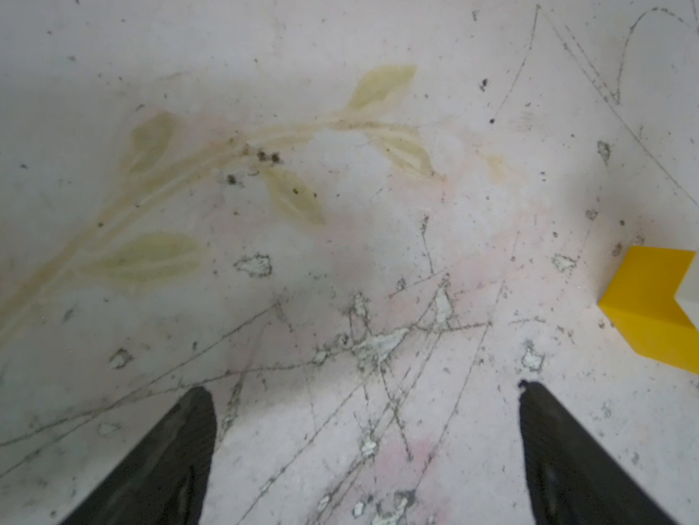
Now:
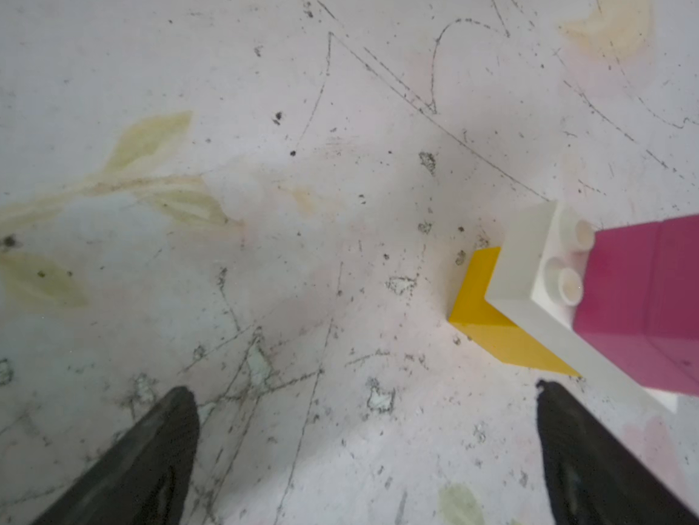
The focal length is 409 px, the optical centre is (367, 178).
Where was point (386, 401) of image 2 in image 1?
[536, 362]
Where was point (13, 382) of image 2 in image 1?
[271, 275]
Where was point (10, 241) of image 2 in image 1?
[275, 157]
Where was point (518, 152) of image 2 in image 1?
[685, 157]
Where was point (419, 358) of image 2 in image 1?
[568, 332]
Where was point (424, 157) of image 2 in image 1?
[601, 146]
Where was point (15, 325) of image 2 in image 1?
[275, 229]
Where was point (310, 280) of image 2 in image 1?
[491, 242]
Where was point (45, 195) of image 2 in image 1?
[302, 123]
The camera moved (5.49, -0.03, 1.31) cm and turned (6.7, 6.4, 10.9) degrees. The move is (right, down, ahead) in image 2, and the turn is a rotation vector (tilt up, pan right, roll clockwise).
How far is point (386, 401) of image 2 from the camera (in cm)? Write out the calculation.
Same point in image 1: (536, 362)
Lens distortion: small, but non-square pixels can throw off triangulation
Depth by eye: about 14.5 cm
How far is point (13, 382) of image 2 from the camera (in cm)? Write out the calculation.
Same point in image 1: (271, 275)
Lens distortion: small, but non-square pixels can throw off triangulation
Depth by eye: about 10.4 cm
